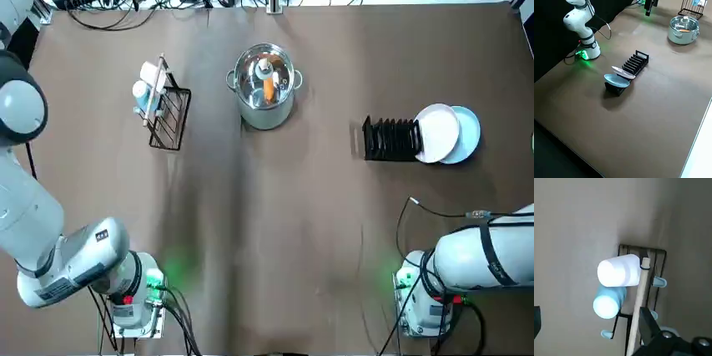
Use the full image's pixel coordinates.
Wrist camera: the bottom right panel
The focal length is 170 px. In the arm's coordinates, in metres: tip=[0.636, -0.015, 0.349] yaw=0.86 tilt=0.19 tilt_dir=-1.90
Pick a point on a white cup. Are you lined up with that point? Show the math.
White cup: pixel (618, 270)
Where the gripper would land: (614, 259)
Offset right in the picture: about 0.010 m
Offset up in the picture: about -0.019 m
Picture right, in the arm's axes = (cos(yaw), sin(yaw)) = (cos(0.86), sin(0.86)) = (0.652, 0.758)
Picture up, in the arm's axes = (-sin(yaw), cos(yaw)) = (-0.758, 0.652)
Move = offset right * picture right + offset up * picture up = 0.010 * (0.652, 0.758) + (-0.019) * (-0.758, 0.652) = (0.021, -0.005) m
New position = tip + move = (0.636, -0.015) + (0.021, -0.005) = (0.657, -0.020) m
Length of the move = sqrt(0.021^2 + (-0.005)^2) = 0.022 m
Lined up (within 0.02 m)? 0.022 >= 0.02, so no
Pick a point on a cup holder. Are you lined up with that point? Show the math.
Cup holder: pixel (639, 292)
Where the gripper would land: (614, 259)
Offset right in the picture: about 0.053 m
Offset up in the picture: about -0.054 m
Picture right, in the arm's axes = (cos(yaw), sin(yaw)) = (cos(0.86), sin(0.86)) = (0.652, 0.758)
Picture up, in the arm's axes = (-sin(yaw), cos(yaw)) = (-0.758, 0.652)
Move = offset right * picture right + offset up * picture up = 0.053 * (0.652, 0.758) + (-0.054) * (-0.758, 0.652) = (0.075, 0.005) m
New position = tip + move = (0.636, -0.015) + (0.075, 0.005) = (0.711, -0.010) m
Length of the move = sqrt(0.075^2 + 0.005^2) = 0.075 m
Lined up (within 0.02 m)? 0.075 >= 0.02, so no
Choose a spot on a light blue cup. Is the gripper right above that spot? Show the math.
Light blue cup: pixel (608, 302)
Where the gripper would land: (614, 259)
Offset right in the picture: about -0.009 m
Offset up in the picture: about -0.087 m
Picture right, in the arm's axes = (cos(yaw), sin(yaw)) = (cos(0.86), sin(0.86)) = (0.652, 0.758)
Picture up, in the arm's axes = (-sin(yaw), cos(yaw)) = (-0.758, 0.652)
Move = offset right * picture right + offset up * picture up = -0.009 * (0.652, 0.758) + (-0.087) * (-0.758, 0.652) = (0.060, -0.064) m
New position = tip + move = (0.636, -0.015) + (0.060, -0.064) = (0.696, -0.079) m
Length of the move = sqrt(0.060^2 + (-0.064)^2) = 0.088 m
Lined up (within 0.02 m)? 0.088 >= 0.02, so no
